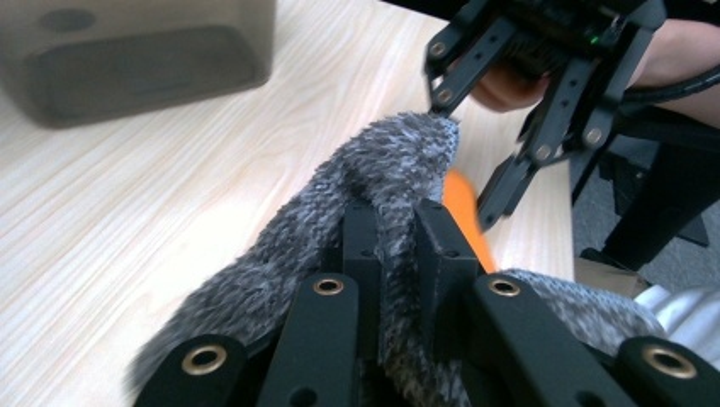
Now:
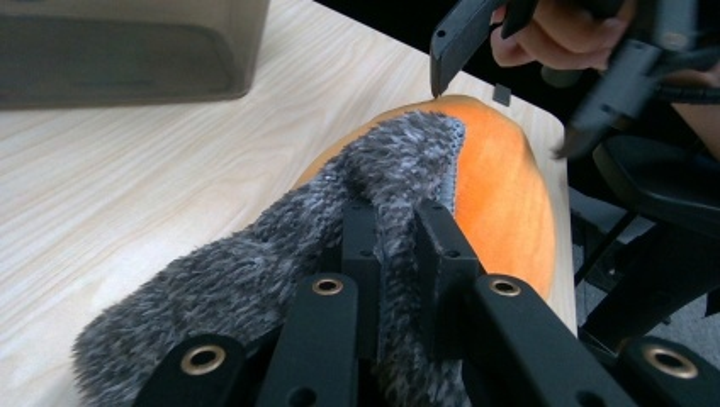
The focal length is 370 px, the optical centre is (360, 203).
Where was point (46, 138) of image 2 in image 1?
[123, 141]
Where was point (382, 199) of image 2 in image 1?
moved
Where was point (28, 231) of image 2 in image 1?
[131, 211]
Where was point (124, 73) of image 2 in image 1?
[171, 79]
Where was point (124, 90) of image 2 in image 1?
[172, 93]
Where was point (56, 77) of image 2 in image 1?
[122, 91]
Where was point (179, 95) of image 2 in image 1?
[214, 90]
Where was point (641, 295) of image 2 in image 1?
[648, 213]
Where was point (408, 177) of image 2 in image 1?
moved
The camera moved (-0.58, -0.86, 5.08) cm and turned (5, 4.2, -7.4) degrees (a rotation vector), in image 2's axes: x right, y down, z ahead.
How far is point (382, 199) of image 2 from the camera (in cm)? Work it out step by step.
Match in image 1: it moved, so can't triangulate
Depth by eye ≈ 10.0 cm
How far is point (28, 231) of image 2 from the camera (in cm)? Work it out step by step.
Match in image 1: (131, 211)
Lens distortion: small
With the camera's turn undone = (131, 211) rotated by (-5, -4.2, 7.4) degrees = (90, 212)
Parallax in x = 90 - 28 = 62 px
Pixels from centre = 90 - 360 = -270 px
Depth = (focal length * move right - pixels from centre * move ahead) / parallax = (370 * (-0.58) - (-270) * 5.08) / 62 = (-214.6 - (-1371.6)) / 62 = 1157 / 62 = 18.7 cm
